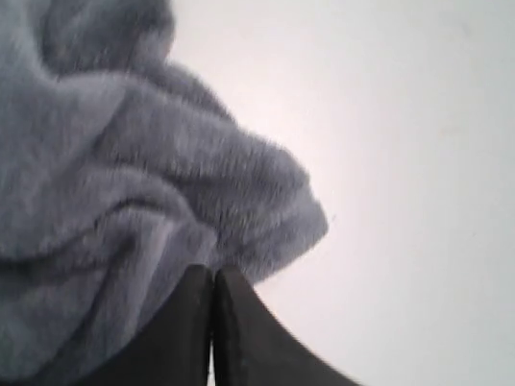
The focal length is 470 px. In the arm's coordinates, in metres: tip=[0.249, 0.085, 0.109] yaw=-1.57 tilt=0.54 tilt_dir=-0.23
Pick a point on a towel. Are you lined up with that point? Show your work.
Towel: pixel (74, 168)
Going straight down, the gripper lands at: (173, 300)
Error right in the picture ≈ -0.044 m
Error up in the picture ≈ 0.051 m
Picture right, in the arm's axes = (cos(yaw), sin(yaw)) = (cos(-1.57), sin(-1.57)) = (0.001, -1.000)
Picture up, in the arm's axes = (-sin(yaw), cos(yaw)) = (1.000, 0.001)
Move = error right × picture right + error up × picture up = -0.044 × (0.001, -1.000) + 0.051 × (1.000, 0.001) = (0.051, 0.044) m
New position = tip + move = (0.249, 0.085) + (0.051, 0.044) = (0.300, 0.129) m
Length of the move = √(0.051² + 0.044²) = 0.067 m
Lined up (within 0.02 m)? 0.067 ≥ 0.02, so no
